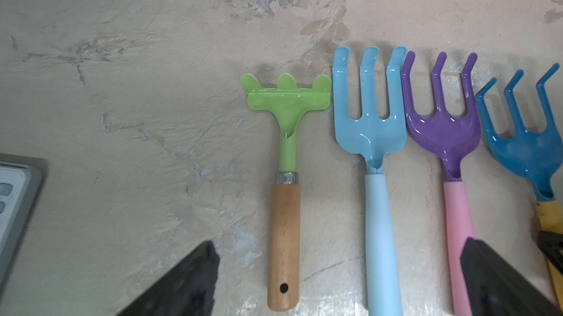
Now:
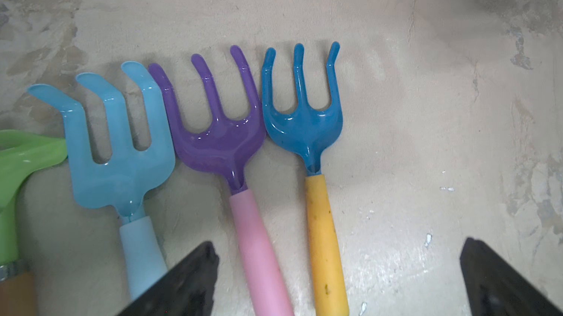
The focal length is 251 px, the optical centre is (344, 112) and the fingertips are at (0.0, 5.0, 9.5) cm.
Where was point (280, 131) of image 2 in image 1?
[498, 143]
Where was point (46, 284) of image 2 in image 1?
[304, 198]
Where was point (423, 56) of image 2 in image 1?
out of view
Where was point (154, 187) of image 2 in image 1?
[392, 152]
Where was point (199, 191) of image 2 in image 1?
[414, 167]
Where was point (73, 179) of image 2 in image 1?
[336, 124]
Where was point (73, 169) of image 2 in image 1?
[336, 117]
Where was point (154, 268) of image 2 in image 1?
[386, 217]
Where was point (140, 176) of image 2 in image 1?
[379, 139]
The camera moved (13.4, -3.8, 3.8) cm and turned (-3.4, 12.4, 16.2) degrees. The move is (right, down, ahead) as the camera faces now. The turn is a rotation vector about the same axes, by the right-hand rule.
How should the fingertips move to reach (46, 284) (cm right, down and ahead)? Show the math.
Match in image 1: (304, 198)
Lens distortion: small
Corrected for the turn = (304, 198) rotated by (3.4, -12.4, -16.2) degrees = (273, 201)
Shift in x = 273 - 46 = 227 px
Pixels from centre = 273 - 344 = -71 px
Depth = (focal length * move right - pixels from centre * move ahead) / shift = (251 * 13.4 - (-71) * 3.8) / 227 = (3363.4 - (-269.8)) / 227 = 3633.2 / 227 = 16.0 cm
Right of the camera ≈ -19.0 cm
Down from the camera ≈ 10.4 cm
Offset = (right, down, depth) - fingertips = (-19.0, 10.4, 16.0) - (0.0, 5.0, 9.5) = (-19.0, 5.4, 6.5) cm
If I closed now, would that point be between the fingertips? no
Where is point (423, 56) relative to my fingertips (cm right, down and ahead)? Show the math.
Match in image 1: out of view, so can't triangulate
Depth ≈ 27.3 cm
Right of the camera ≈ 8.6 cm
Down from the camera ≈ -5.8 cm
Offset = (right, down, depth) - fingertips = (8.6, -5.8, 27.3) - (0.0, 5.0, 9.5) = (8.6, -10.8, 17.8) cm
If I closed now, would that point be between the fingertips? no
